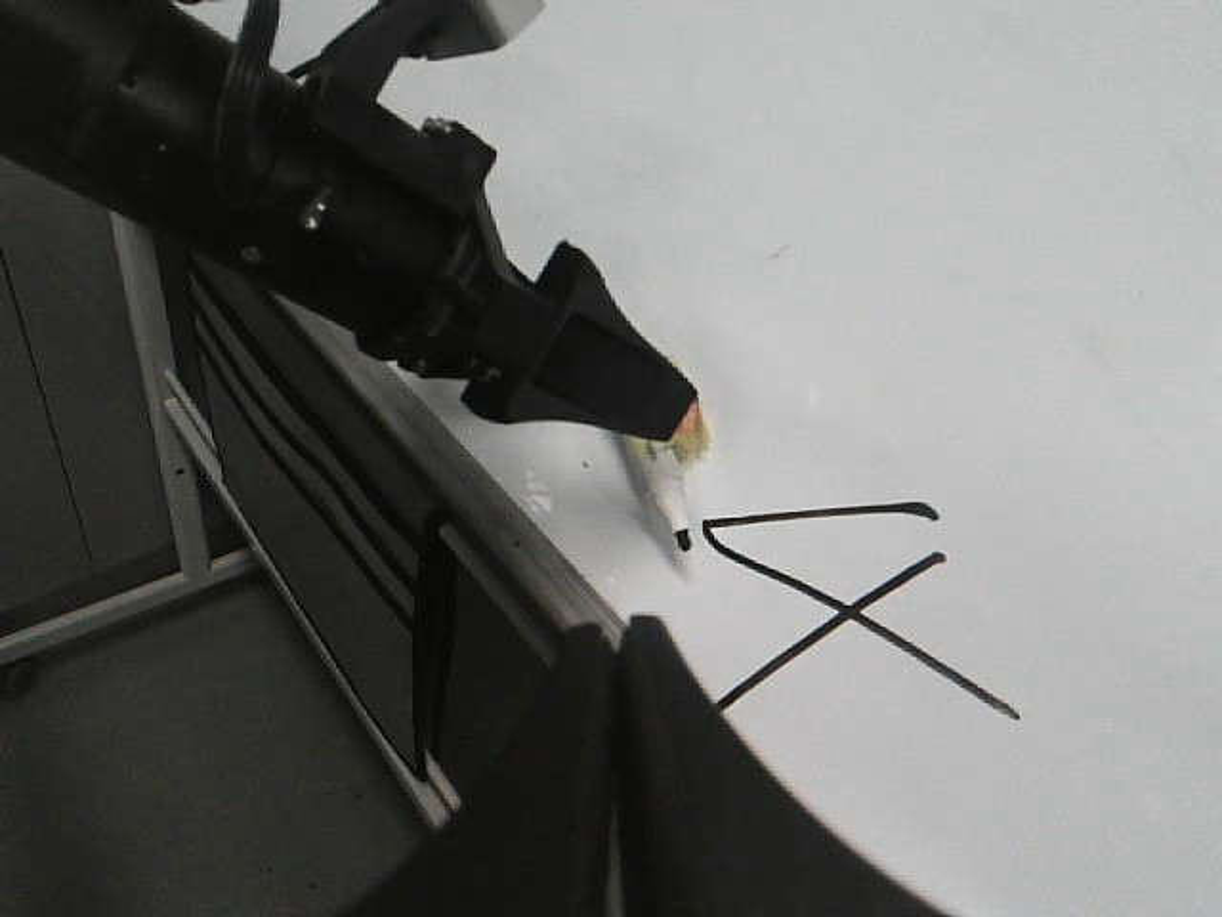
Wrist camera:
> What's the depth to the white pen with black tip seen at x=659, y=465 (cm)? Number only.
35.7
